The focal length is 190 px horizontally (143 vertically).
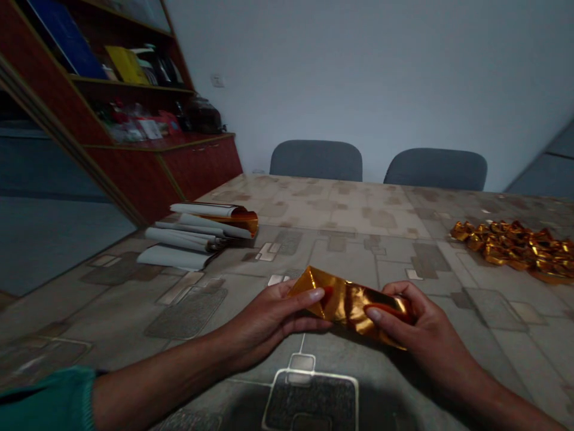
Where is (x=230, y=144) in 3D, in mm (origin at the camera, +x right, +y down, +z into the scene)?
(-465, -827, 1775)

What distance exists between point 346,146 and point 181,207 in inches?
25.92

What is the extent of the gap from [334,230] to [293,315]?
0.254 meters

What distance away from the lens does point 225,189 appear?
682mm

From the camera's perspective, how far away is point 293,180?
746mm

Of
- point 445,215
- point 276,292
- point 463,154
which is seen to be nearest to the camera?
point 276,292

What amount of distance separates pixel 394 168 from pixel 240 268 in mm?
724

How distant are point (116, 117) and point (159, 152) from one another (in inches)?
13.79

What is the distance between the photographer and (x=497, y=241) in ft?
1.047

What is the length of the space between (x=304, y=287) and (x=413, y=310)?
0.431 ft

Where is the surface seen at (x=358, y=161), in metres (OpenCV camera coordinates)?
(0.310, -0.314, 0.771)

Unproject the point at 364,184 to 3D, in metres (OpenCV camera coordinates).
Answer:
(0.304, -0.164, 0.694)

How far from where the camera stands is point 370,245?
38.1 centimetres

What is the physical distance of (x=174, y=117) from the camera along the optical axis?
5.193 feet

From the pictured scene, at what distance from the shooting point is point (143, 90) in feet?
4.210

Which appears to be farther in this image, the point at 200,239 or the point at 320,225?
the point at 320,225

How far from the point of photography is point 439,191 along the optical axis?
1.959ft

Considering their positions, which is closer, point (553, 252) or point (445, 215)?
point (553, 252)

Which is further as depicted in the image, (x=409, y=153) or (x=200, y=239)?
(x=409, y=153)

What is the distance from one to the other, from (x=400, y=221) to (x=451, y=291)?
0.801 feet

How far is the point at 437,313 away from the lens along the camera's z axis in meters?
0.169

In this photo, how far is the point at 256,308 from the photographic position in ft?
0.713

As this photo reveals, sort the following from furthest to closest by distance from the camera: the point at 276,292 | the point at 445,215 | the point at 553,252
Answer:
the point at 445,215, the point at 553,252, the point at 276,292
